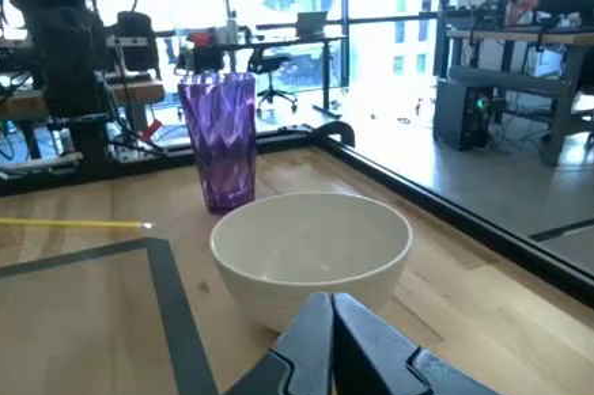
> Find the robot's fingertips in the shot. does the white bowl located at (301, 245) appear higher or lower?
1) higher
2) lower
1
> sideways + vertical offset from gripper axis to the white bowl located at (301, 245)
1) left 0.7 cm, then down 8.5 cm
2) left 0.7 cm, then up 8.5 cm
1
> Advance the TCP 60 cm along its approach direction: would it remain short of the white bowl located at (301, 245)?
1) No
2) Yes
1
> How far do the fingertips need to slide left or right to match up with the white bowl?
left 0.7 cm
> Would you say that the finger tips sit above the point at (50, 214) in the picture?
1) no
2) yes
1
